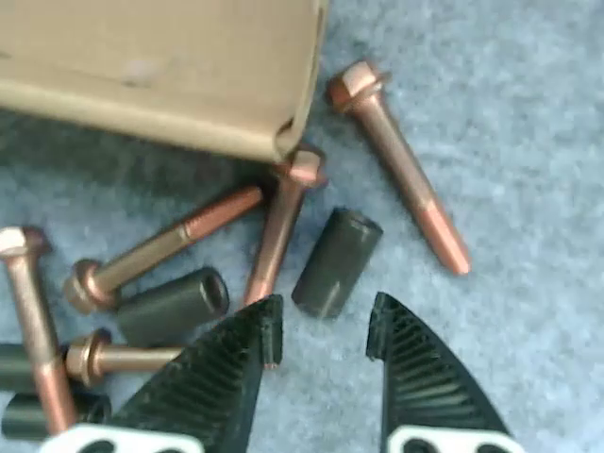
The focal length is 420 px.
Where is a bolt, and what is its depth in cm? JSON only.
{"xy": [281, 227], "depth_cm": 13.5}
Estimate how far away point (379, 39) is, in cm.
12.6
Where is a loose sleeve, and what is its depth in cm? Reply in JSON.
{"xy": [337, 261], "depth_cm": 13.7}
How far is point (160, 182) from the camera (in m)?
0.142
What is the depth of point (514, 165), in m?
0.135
